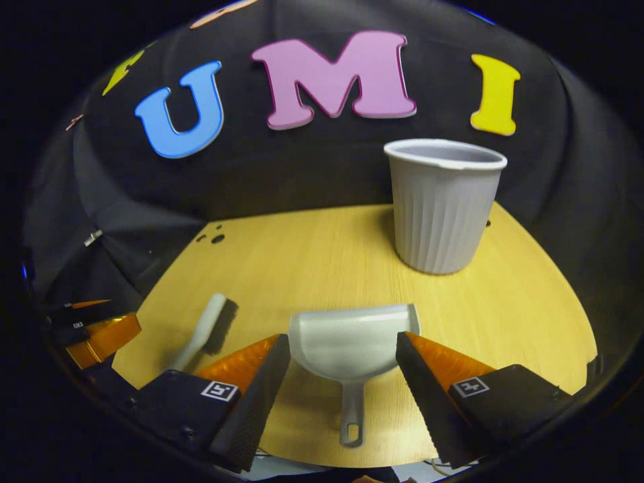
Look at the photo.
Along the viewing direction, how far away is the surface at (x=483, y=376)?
56 mm.
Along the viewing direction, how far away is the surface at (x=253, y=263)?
508 mm.
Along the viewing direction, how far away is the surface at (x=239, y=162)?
482 mm.
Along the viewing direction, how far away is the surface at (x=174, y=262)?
577 mm.
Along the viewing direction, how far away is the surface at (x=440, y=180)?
235 mm.
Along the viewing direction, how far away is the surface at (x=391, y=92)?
314 mm.
